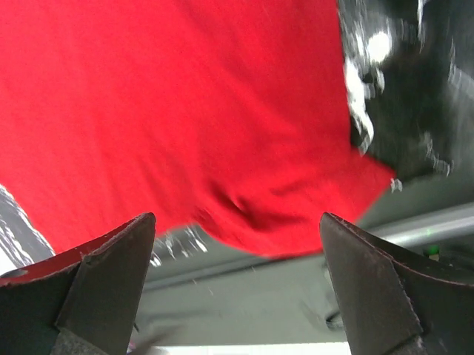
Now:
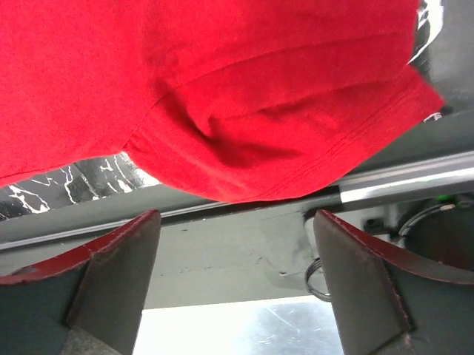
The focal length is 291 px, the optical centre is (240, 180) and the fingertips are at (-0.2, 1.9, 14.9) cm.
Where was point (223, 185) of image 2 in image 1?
[259, 245]
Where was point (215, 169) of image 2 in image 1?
[252, 233]
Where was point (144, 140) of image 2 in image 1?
[206, 214]
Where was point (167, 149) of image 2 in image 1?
[221, 220]
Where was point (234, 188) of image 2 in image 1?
[267, 247]
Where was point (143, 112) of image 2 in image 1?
[202, 196]
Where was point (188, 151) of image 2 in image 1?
[233, 221]
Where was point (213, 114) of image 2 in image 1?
[242, 195]
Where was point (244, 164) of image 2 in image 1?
[270, 229]
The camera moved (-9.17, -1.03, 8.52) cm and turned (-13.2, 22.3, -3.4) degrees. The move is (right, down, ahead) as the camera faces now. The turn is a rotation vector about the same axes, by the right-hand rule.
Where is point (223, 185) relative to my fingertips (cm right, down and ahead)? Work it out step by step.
Match in image 1: (259, 245)
Lens distortion: small
Corrected for the turn = (259, 245) rotated by (13.2, -22.3, 3.4) degrees = (141, 175)
Shift in x = 141 - 223 = -82 px
Pixels from centre = 141 - 240 = -99 px
Depth = (focal length × move right - pixels from centre × move ahead) / shift = (291 × (-9.17) - (-99) × 8.52) / (-82) = (-2668.47 - (-843.48)) / (-82) = -1824.99 / (-82) = 22.3 cm
Right of the camera = (x - centre x) × depth / focal length = (223 - 240) × 22.3 / 291 = -1.3 cm
Down from the camera = (y - centre y) × depth / focal length = (185 - 180) × 22.3 / 291 = 0.4 cm
Offset = (right, down, depth) - fingertips = (-1.3, 0.4, 22.3) - (-0.2, 1.9, 14.9) = (-1.1, -1.5, 7.4) cm
Would closing now pinch that exact spot? no
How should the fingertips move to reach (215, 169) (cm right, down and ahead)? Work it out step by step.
Match in image 1: (252, 233)
Lens distortion: small
Corrected for the turn = (252, 233) rotated by (13.2, -22.3, 3.4) degrees = (133, 163)
Shift in x = 133 - 215 = -82 px
Pixels from centre = 133 - 240 = -107 px
Depth = (focal length × move right - pixels from centre × move ahead) / shift = (291 × (-9.17) - (-107) × 8.52) / (-82) = (-2668.47 - (-911.64)) / (-82) = -1756.83 / (-82) = 21.4 cm
Right of the camera = (x - centre x) × depth / focal length = (215 - 240) × 21.4 / 291 = -1.8 cm
Down from the camera = (y - centre y) × depth / focal length = (169 - 180) × 21.4 / 291 = -0.8 cm
Offset = (right, down, depth) - fingertips = (-1.8, -0.8, 21.4) - (-0.2, 1.9, 14.9) = (-1.6, -2.7, 6.5) cm
Would closing now pinch that exact spot? no
